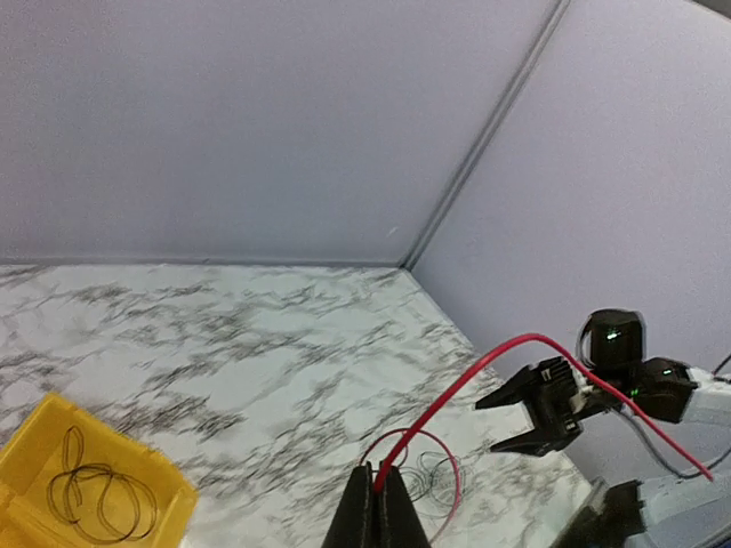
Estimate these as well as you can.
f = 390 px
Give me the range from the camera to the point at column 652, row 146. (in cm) Looks like 58.6 centimetres.
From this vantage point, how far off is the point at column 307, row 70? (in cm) Depth: 54.7 centimetres.
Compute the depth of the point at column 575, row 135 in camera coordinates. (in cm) It's roughly 70.9 centimetres from the lens.
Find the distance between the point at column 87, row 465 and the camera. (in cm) Around 29.8 centimetres.
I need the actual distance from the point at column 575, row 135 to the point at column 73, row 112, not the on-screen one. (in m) I'd say 0.908 metres.
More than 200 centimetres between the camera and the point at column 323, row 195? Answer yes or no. no
